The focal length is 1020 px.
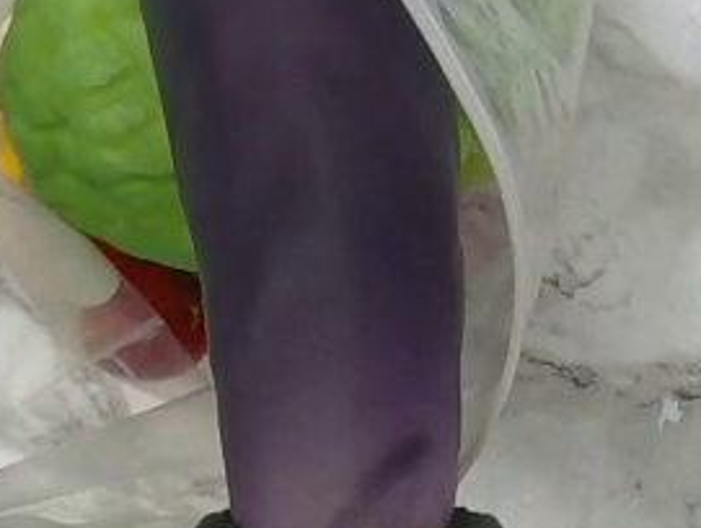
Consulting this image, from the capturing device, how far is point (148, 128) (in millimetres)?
205

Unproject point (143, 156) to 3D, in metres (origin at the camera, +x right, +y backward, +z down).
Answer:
(-0.041, -0.207, -0.020)

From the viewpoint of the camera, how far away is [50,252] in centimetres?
24.2

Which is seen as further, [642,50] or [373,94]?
[642,50]

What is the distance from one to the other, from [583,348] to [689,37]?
94 mm

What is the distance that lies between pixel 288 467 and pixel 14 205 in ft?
0.445

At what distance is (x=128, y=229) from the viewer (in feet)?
0.722

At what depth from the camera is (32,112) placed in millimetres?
214

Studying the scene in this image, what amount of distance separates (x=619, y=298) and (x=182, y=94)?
0.177 meters

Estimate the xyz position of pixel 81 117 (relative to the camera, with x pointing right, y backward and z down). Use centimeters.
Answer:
(-5.3, -20.8, -2.8)

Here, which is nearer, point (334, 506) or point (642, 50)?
point (334, 506)

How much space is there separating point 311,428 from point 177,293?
6.10 inches

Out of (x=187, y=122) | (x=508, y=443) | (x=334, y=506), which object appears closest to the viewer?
(x=334, y=506)

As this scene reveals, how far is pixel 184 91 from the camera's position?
0.494ft

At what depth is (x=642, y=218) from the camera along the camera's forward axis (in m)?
0.293

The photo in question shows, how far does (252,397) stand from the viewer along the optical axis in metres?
0.132

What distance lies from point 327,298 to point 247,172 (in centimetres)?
2.1

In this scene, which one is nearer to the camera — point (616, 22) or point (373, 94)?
point (373, 94)

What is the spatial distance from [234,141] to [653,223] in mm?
181

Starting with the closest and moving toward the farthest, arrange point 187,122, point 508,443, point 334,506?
1. point 334,506
2. point 187,122
3. point 508,443

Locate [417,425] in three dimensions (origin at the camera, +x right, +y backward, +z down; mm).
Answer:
(9, -131, 21)

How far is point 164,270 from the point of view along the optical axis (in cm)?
26.9

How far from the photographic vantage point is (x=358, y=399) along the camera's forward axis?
0.425ft
